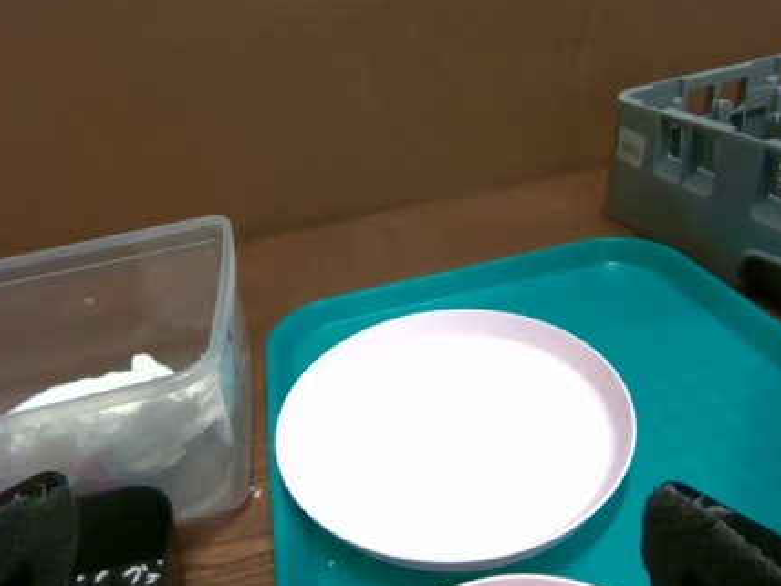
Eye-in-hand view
- Determine whether the big white plate near 457,424 is positioned to the right of the gripper in the frame.
A) Yes
B) No
- A)
